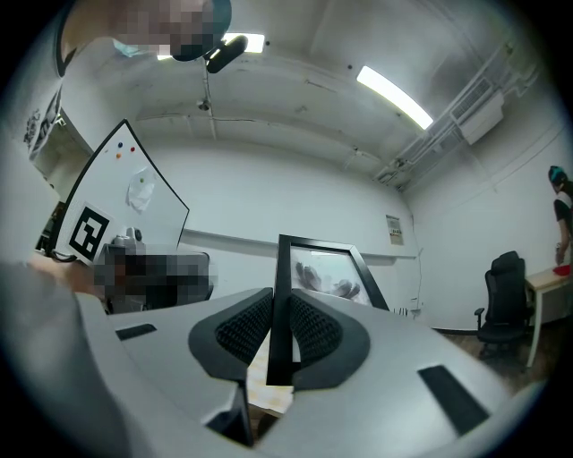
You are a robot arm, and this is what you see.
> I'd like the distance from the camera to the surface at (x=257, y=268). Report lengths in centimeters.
154.6 cm
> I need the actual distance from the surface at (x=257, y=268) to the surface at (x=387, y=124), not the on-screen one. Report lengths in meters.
2.899 m
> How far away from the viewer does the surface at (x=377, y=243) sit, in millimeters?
1860 mm
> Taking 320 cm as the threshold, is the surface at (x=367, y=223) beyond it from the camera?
No
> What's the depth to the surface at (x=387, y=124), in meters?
1.559 m
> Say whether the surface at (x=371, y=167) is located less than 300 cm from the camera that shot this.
Yes
